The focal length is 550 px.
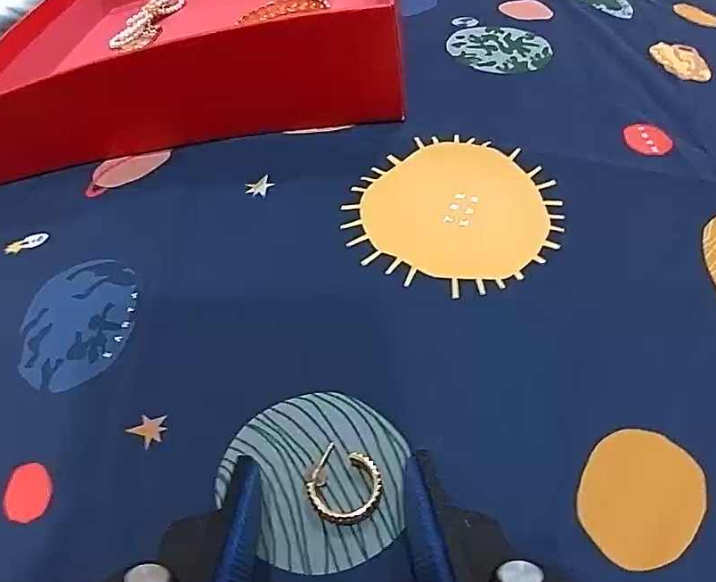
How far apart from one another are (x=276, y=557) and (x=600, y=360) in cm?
9.7

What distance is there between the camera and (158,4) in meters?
0.33

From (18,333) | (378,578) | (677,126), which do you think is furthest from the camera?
(677,126)

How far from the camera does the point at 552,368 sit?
138mm

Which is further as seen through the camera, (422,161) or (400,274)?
(422,161)

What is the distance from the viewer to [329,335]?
0.504ft

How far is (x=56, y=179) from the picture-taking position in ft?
0.75

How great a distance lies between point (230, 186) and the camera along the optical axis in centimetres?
19.9

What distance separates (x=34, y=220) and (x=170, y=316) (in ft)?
0.34

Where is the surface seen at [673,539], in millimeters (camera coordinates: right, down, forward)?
(75, 56, 104)

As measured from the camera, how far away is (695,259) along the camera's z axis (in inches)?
6.02

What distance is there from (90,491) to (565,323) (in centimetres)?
14.0

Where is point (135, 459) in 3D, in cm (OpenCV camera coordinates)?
(-6.1, 4.5, 13.8)

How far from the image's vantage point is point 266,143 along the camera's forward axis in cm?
21.2

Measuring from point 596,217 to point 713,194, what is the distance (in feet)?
0.18

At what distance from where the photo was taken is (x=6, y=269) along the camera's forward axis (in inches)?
7.70

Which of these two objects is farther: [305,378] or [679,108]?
[679,108]

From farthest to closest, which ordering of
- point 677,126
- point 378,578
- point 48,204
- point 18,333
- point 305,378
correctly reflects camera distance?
1. point 48,204
2. point 677,126
3. point 18,333
4. point 305,378
5. point 378,578

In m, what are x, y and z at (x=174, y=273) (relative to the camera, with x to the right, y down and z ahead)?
(-0.061, -0.007, 0.178)

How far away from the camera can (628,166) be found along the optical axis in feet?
0.60

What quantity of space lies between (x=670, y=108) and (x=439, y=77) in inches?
4.08

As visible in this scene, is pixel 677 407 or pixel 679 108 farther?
pixel 679 108

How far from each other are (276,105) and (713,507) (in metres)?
0.20
